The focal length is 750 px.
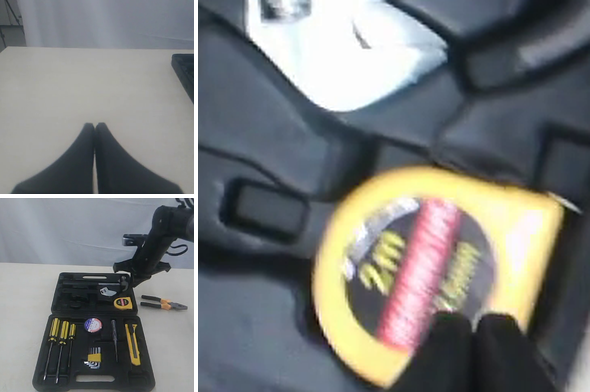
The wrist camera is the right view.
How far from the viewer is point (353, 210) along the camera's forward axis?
199 millimetres

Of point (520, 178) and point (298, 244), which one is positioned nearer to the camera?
point (520, 178)

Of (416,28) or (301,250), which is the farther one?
(301,250)

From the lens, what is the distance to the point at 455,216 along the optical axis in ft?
0.634

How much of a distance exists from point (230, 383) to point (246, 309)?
0.068 feet

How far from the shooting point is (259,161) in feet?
0.684

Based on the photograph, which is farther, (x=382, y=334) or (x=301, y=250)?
(x=301, y=250)

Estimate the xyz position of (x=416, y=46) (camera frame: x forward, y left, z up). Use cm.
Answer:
(19.8, -0.6, 3.9)

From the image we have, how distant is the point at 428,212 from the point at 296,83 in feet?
0.166

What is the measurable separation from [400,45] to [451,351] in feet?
0.381

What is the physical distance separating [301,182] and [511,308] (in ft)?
0.215

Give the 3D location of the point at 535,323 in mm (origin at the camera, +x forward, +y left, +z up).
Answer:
(197, -37, -34)

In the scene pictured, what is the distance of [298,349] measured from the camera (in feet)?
0.673

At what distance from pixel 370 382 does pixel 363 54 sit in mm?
87

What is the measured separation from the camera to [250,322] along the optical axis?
0.681ft

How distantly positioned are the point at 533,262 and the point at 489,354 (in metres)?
0.093

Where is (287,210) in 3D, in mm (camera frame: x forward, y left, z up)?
(229, 32, -4)

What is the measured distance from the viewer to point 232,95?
20.9cm

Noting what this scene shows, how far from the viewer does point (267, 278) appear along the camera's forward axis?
207 mm

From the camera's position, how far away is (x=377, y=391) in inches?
7.94

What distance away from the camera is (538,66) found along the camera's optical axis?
0.631ft
